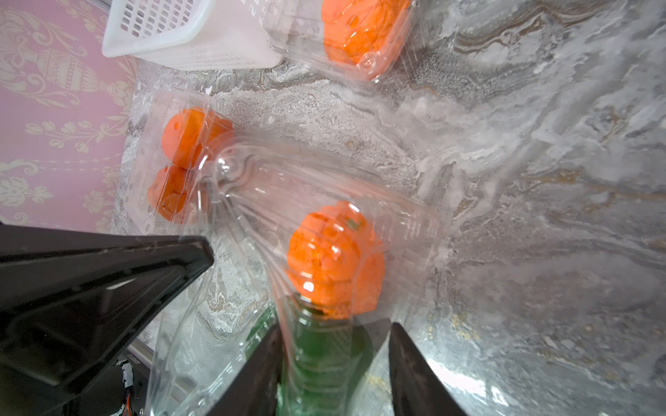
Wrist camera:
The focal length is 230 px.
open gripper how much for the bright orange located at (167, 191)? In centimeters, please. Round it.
Maybe 5 centimeters.
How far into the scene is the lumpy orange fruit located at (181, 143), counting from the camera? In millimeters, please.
I'd estimate 249 millimeters.
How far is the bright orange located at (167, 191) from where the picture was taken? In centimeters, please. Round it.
Its depth is about 26 centimeters.
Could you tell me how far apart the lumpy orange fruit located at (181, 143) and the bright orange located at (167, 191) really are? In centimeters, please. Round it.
~5 centimeters
